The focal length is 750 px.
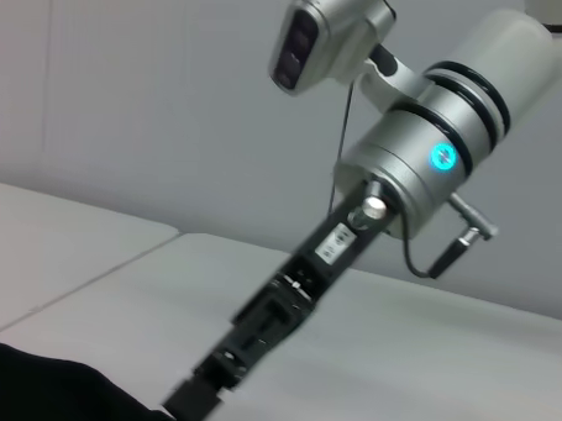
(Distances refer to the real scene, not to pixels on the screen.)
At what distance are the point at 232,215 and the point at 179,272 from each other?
6.68 inches

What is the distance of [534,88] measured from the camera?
0.485 m

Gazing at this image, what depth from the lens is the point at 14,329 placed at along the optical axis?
22.95 inches

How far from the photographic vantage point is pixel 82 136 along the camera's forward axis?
94.5cm

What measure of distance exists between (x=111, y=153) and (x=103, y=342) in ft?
1.324

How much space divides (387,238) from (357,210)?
0.441 m

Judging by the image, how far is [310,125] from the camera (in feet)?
2.848

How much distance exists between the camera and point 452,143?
46.2 cm

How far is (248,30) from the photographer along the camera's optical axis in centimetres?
86.5

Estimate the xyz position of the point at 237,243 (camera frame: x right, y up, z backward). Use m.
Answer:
(-0.051, -0.039, -0.885)

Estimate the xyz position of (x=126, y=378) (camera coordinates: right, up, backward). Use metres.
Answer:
(-0.110, -0.120, -0.535)

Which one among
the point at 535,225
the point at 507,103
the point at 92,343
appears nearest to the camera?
the point at 507,103

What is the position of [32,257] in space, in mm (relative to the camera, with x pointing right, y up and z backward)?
(-243, -46, -736)

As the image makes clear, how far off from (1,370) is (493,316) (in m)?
0.493

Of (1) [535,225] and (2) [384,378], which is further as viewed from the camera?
(1) [535,225]

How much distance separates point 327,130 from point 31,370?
0.464 meters

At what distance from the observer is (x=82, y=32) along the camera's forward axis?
3.010 feet

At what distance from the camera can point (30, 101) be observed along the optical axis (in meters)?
0.952

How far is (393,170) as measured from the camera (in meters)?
0.446

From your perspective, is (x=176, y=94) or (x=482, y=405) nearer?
(x=482, y=405)

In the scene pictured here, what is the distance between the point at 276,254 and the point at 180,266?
0.130 meters

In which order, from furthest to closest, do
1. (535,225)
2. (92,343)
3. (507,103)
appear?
(535,225) → (92,343) → (507,103)

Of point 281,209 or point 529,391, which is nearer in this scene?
point 529,391
